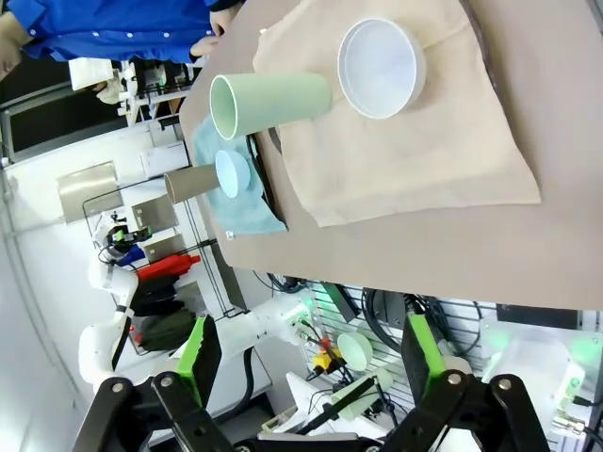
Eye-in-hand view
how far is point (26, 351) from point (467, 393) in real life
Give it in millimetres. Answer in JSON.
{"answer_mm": 4225}

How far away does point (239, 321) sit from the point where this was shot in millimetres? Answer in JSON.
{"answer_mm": 1018}

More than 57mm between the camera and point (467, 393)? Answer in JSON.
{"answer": true}

